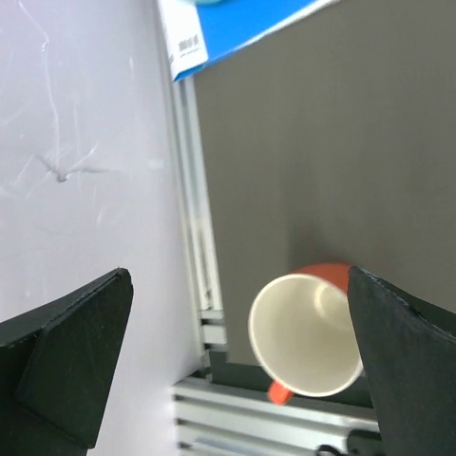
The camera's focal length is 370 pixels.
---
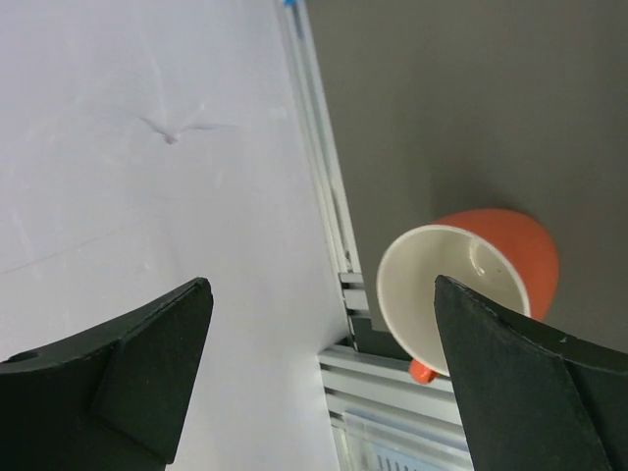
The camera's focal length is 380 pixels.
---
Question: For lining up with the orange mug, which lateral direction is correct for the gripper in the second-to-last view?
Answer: right

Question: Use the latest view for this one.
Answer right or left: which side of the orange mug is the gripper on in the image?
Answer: left

